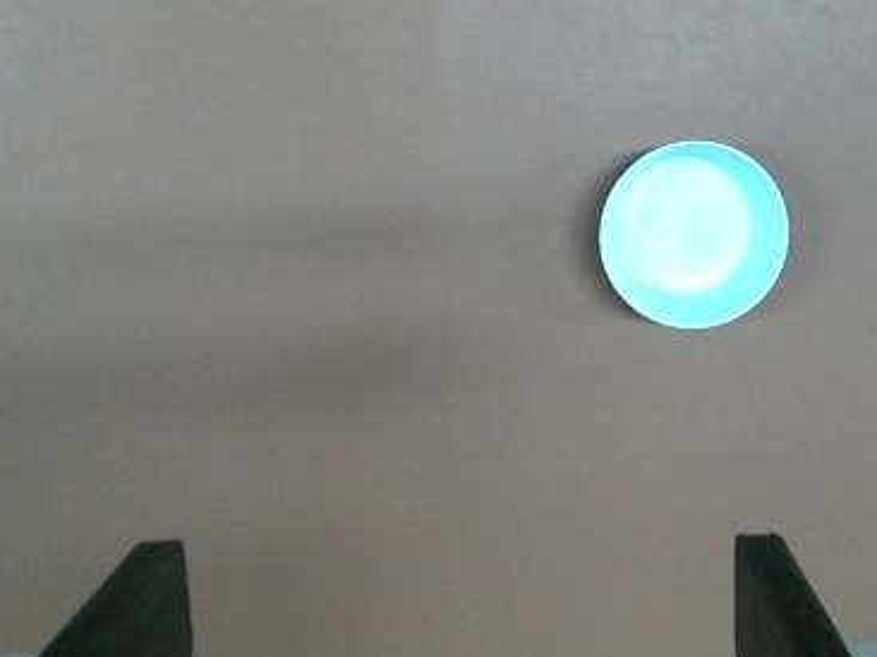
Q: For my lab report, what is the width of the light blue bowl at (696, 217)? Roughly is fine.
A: approx. 12cm
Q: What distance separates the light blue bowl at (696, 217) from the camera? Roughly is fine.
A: approx. 62cm
